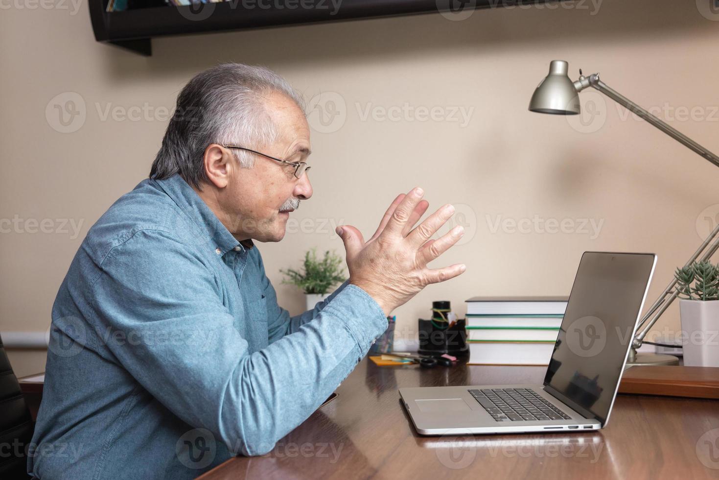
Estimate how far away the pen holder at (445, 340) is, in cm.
163.4
